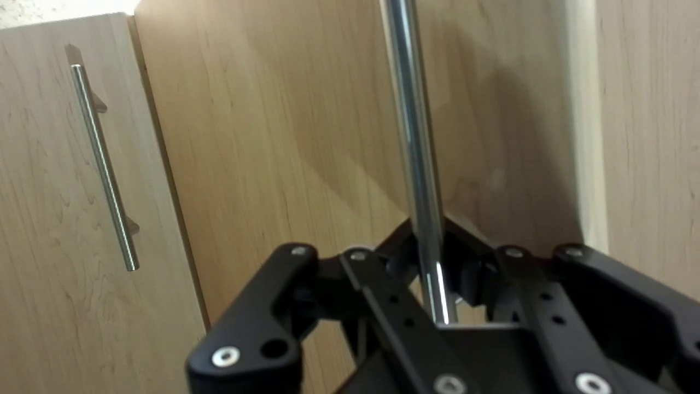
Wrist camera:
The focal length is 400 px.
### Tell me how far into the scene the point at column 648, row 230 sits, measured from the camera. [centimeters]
It's about 49.1 centimeters away.

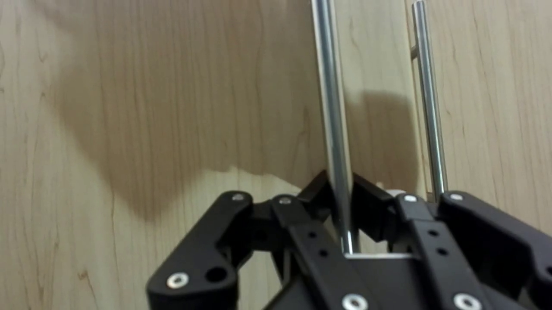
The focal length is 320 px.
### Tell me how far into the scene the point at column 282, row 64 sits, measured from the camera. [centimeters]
It's about 26.9 centimeters away.

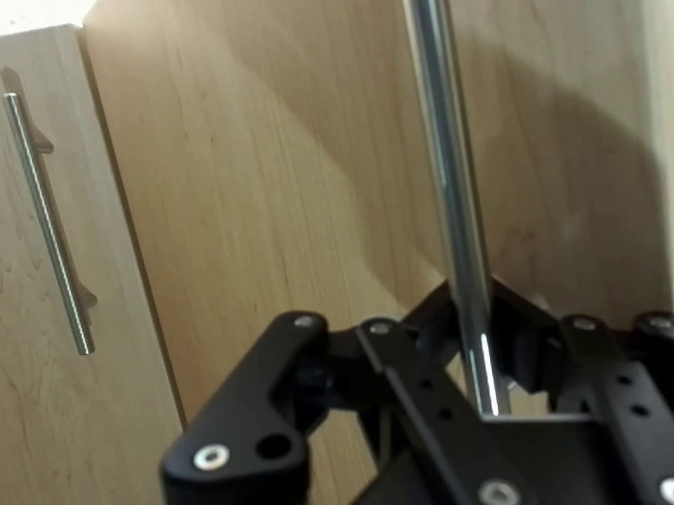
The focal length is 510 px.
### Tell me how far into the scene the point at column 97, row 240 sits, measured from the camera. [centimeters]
It's about 43.5 centimeters away.

